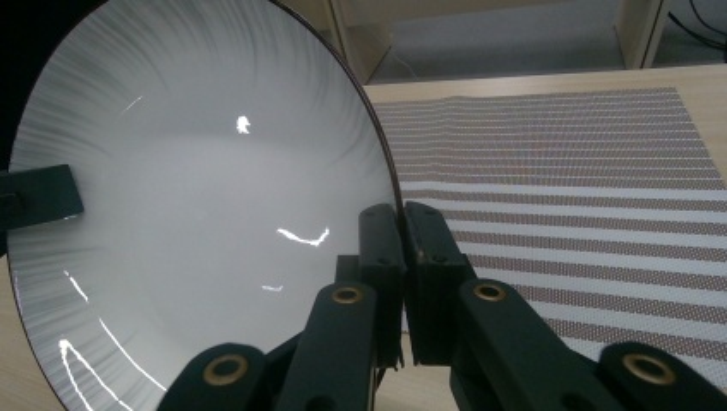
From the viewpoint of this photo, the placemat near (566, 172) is 32.5 cm away.
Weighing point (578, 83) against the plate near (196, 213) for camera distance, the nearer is the plate near (196, 213).
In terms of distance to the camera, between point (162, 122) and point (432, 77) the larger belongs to point (432, 77).
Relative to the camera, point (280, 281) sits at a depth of 16.1 cm.
